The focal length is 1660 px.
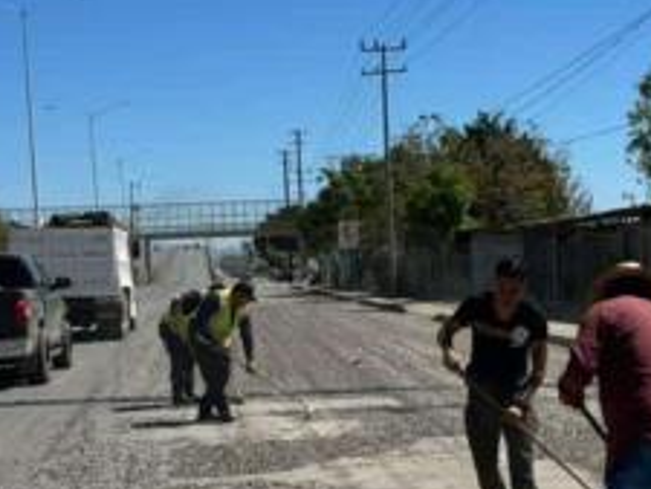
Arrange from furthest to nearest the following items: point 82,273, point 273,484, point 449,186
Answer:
point 449,186, point 82,273, point 273,484

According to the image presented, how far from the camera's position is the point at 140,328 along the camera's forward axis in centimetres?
4276

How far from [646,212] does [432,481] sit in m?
23.7

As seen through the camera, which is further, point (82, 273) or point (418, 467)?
point (82, 273)

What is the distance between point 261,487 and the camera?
1131 cm

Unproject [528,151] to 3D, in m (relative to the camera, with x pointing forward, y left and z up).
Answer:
(79.02, -9.67, 4.40)

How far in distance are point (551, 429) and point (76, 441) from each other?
4.16m

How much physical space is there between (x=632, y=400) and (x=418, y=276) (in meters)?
63.6

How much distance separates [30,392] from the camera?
2080 cm

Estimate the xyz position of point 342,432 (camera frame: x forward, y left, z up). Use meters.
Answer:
(14.82, -0.16, -1.69)

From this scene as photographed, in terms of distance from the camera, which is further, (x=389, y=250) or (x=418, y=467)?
(x=389, y=250)

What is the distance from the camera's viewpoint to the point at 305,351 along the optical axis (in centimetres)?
2889

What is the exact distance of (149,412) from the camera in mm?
17496

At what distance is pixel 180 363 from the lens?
17.8m

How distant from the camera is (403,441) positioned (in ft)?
45.7

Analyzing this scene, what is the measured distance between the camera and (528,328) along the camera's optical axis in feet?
26.9

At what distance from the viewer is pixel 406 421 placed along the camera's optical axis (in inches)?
619

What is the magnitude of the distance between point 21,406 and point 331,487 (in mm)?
8103

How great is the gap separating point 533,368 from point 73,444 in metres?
7.10

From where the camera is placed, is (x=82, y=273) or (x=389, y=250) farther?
(x=389, y=250)

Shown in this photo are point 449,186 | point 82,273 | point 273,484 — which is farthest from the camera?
point 449,186

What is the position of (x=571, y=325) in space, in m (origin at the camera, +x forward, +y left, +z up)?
(35.11, -5.25, -1.72)

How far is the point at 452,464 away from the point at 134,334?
1060 inches
